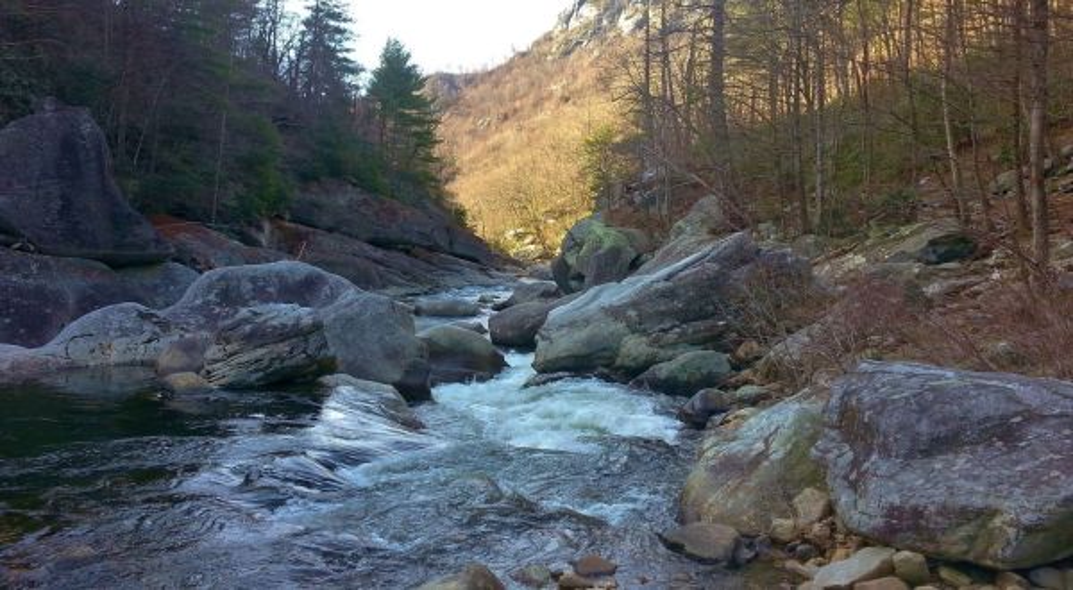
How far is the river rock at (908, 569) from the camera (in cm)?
512.9
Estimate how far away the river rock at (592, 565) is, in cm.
576.2
